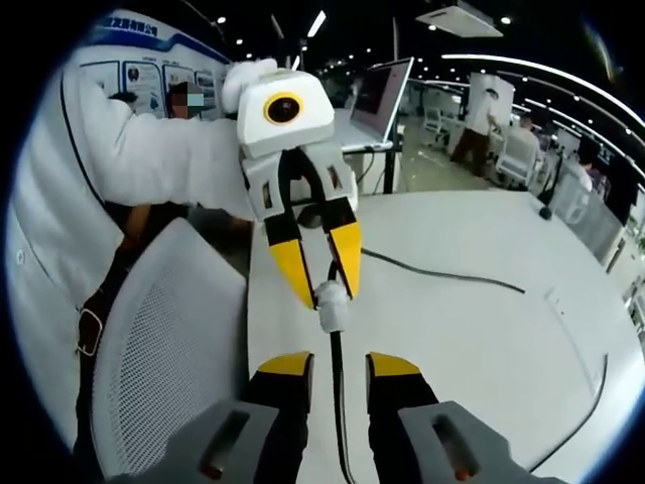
I want to know how far the spot at pixel [358, 115] is from the camera. (Unit: inches) Reply in plain English.
The spot at pixel [358, 115] sits about 24in away.
Is it the spot at pixel [323, 353] or the spot at pixel [276, 307] that's closer to the camera? Reply in plain English.
Closer: the spot at pixel [323, 353]
What's the z-distance of the spot at pixel [462, 201] from the camera? (Unit: inches) Reply in plain English.
Close to 22in.
the spot at pixel [458, 159] vs the spot at pixel [358, 385], which is further away
Reply in plain English.
The spot at pixel [458, 159] is further away.
Estimate how far the spot at pixel [202, 326] lies from the spot at pixel [462, 201] in the physical scene. (Unit: inches) Reply in plain English.
They're about 28in apart.
What's the depth of the spot at pixel [202, 326] in this frame? (Unit: inches) Reply in plain English.
It's roughly 9in from the lens.
